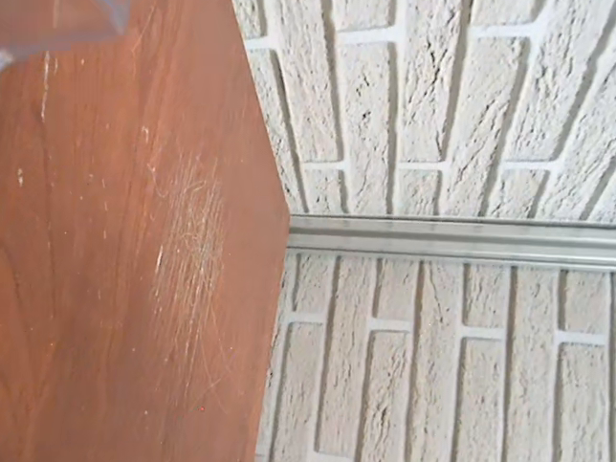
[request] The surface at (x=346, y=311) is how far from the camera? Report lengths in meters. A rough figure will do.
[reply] The depth is 0.76 m.
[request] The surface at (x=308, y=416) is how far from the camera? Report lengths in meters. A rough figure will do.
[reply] The depth is 0.71 m.
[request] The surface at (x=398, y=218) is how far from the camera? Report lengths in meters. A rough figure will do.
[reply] The depth is 0.77 m.
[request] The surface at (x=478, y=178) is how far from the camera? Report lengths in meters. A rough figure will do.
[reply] The depth is 0.69 m.
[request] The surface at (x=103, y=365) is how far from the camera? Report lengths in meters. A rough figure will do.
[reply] The depth is 0.30 m.
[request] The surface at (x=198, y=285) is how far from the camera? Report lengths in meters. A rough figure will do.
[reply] The depth is 0.43 m.
